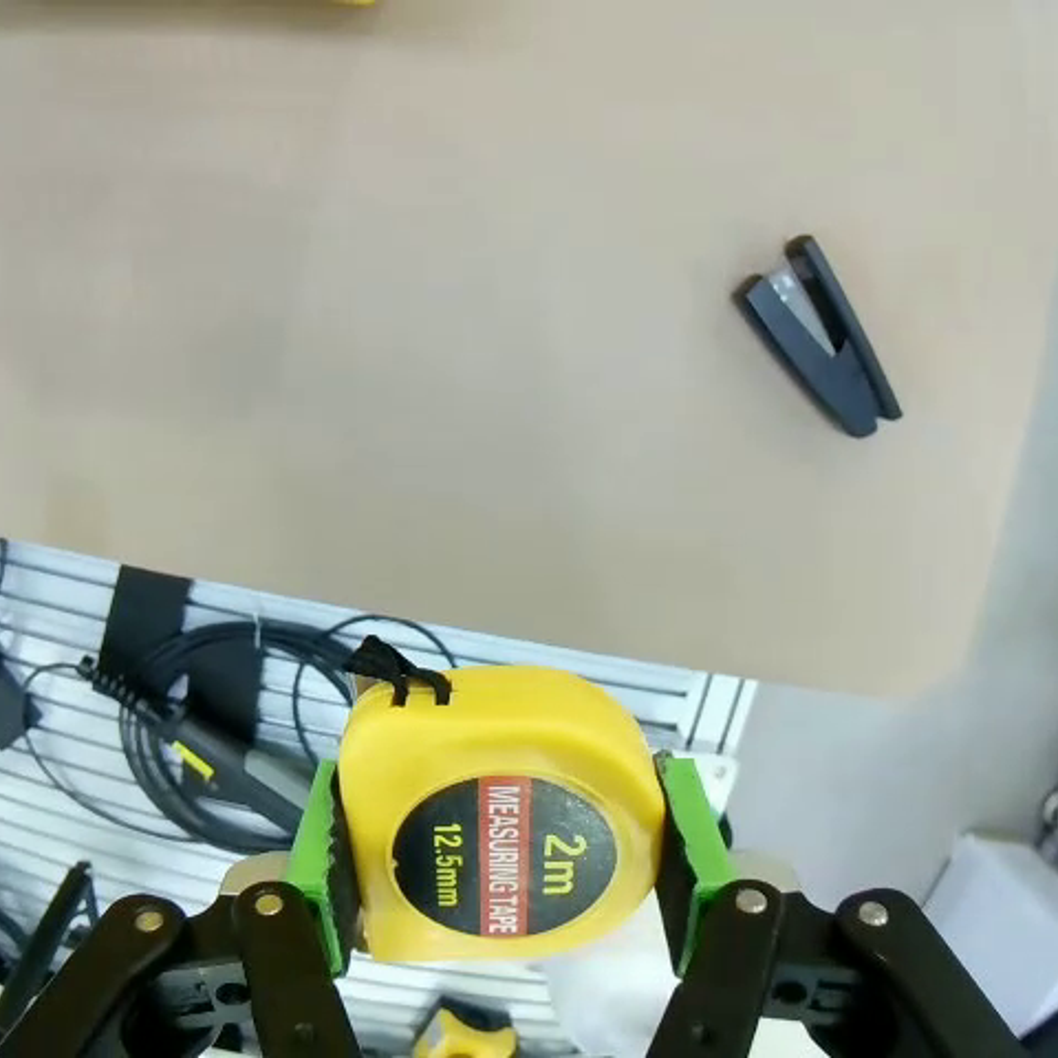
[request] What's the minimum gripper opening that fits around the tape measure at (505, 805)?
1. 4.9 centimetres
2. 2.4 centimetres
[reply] 1.
